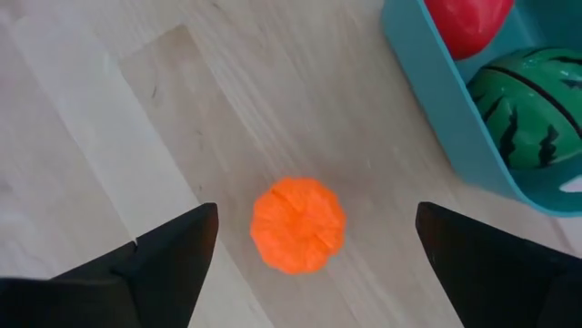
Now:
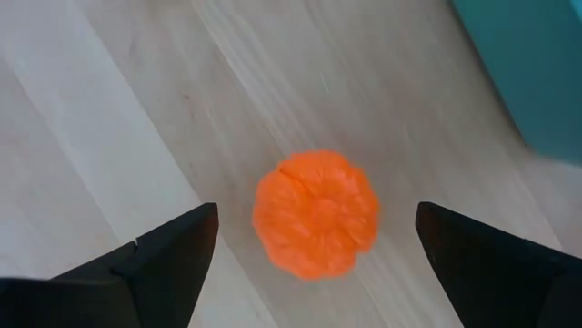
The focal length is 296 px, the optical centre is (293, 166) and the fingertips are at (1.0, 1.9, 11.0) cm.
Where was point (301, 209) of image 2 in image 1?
[288, 222]
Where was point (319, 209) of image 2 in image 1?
[301, 223]
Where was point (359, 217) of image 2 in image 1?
[331, 229]
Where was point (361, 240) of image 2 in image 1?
[332, 246]
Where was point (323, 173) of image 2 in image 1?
[304, 195]
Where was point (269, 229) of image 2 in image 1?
[263, 237]
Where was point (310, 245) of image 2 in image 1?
[294, 249]
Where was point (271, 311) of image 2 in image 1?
[261, 303]
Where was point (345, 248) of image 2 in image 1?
[320, 252]
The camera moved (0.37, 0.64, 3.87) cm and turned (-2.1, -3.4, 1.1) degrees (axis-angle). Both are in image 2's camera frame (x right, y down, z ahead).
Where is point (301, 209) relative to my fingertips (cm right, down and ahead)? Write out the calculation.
Match in image 1: (288, 222)
Lens distortion: small
With the camera's turn undone = (288, 222) rotated by (2.1, 3.4, -1.1) degrees = (307, 211)
Shift in x = 307 − 301 = 6 px, too small to triangulate
Estimated depth ≈ 10.8 cm
Right of the camera = (x − centre x) × depth / focal length = (301 − 293) × 10.8 / 296 = 0.3 cm
Down from the camera = (y − centre y) × depth / focal length = (209 − 166) × 10.8 / 296 = 1.6 cm
Offset = (right, down, depth) − fingertips = (0.3, 1.6, 10.8) − (1.0, 1.9, 11.0) = (-0.7, -0.3, -0.2) cm
Would the fingertips close on that exact spot? yes
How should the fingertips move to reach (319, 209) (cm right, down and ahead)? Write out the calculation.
Match in image 1: (301, 223)
Lens distortion: small
With the camera's turn undone = (301, 223) rotated by (2.1, 3.4, -1.1) degrees = (320, 212)
Shift in y = 212 − 209 = 3 px, too small to triangulate
Estimated depth ≈ 10.8 cm
Right of the camera = (x − centre x) × depth / focal length = (319 − 293) × 10.8 / 296 = 0.9 cm
Down from the camera = (y − centre y) × depth / focal length = (209 − 166) × 10.8 / 296 = 1.6 cm
Offset = (right, down, depth) − fingertips = (0.9, 1.6, 10.8) − (1.0, 1.9, 11.0) = (-0.1, -0.3, -0.2) cm
Would the fingertips close on that exact spot? yes
